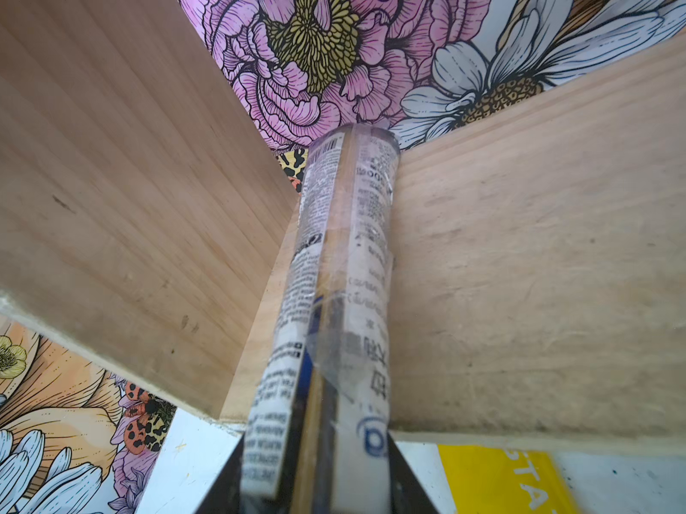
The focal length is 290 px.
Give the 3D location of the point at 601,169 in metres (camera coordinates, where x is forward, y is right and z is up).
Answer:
(0.149, 0.119, 0.038)

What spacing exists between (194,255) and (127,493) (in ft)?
1.775

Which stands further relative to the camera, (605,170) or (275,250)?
(275,250)

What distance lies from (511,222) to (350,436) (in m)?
0.128

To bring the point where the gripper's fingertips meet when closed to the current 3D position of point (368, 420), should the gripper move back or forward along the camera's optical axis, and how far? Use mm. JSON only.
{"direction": "back", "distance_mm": 19}

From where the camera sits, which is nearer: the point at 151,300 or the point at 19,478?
the point at 151,300

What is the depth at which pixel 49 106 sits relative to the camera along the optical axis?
0.112m

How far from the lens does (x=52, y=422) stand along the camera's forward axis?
37.4 centimetres

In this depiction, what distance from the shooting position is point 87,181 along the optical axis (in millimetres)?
118

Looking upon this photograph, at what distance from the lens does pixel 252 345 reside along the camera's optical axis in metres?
0.177

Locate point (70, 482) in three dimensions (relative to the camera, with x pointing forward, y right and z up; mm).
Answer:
(373, -405, -313)

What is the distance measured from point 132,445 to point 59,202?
55.1 cm

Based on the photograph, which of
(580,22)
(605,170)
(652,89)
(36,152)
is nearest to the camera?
(36,152)

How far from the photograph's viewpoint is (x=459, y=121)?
1.228 ft

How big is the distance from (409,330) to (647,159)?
12.4cm

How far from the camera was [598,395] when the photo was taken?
9.3 cm

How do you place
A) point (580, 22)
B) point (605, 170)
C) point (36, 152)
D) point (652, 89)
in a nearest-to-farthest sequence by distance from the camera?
1. point (36, 152)
2. point (605, 170)
3. point (652, 89)
4. point (580, 22)

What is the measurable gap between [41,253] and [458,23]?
0.382 m

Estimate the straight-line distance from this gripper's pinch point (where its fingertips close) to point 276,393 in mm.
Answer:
27

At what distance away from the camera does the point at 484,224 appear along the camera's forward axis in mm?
158

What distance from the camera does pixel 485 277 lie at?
13.7cm

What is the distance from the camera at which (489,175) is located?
7.10 inches

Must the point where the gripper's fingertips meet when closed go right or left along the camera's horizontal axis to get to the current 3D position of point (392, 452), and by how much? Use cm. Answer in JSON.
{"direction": "right", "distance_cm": 2.3}

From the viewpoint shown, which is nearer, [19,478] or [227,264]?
[227,264]

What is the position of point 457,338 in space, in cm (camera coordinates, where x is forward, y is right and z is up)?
(12.3, 4.7, -3.2)

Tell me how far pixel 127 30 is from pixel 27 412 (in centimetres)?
50.0

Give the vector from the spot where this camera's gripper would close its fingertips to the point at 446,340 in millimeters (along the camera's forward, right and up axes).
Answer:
(34, 53, 22)
